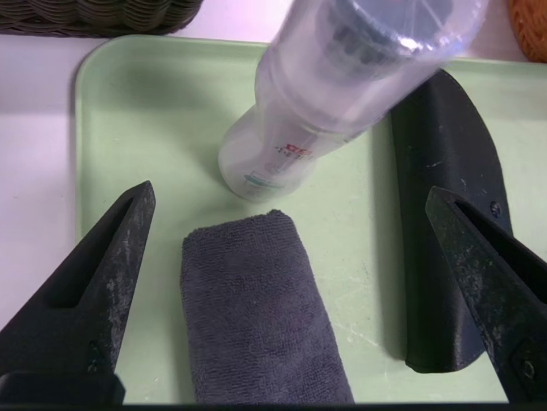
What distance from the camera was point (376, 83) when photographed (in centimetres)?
8.7

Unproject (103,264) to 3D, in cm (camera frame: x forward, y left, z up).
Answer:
(8.3, 3.9, -1.3)

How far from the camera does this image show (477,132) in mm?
226

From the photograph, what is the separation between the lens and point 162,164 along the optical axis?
20.5 centimetres

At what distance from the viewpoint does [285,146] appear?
13.0 cm

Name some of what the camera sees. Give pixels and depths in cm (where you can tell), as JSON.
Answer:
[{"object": "clear plastic bottle", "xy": [318, 97]}, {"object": "rolled grey terry towel", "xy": [255, 307], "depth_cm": 15.9}, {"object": "pale green plastic tray", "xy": [541, 160], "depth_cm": 28.3}]

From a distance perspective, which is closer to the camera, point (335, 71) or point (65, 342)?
point (65, 342)

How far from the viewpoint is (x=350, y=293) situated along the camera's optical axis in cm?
21.9

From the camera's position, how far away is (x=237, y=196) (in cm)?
21.1

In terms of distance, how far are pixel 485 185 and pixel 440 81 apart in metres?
0.07

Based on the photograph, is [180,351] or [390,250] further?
[390,250]

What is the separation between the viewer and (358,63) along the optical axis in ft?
0.27

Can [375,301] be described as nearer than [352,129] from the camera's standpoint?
No

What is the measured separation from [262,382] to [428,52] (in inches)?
5.38

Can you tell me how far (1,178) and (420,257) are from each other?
0.23 meters

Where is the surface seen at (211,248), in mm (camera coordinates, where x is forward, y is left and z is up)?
(168, 29, -20)

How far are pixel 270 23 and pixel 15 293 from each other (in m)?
0.22

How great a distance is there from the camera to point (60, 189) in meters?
0.19
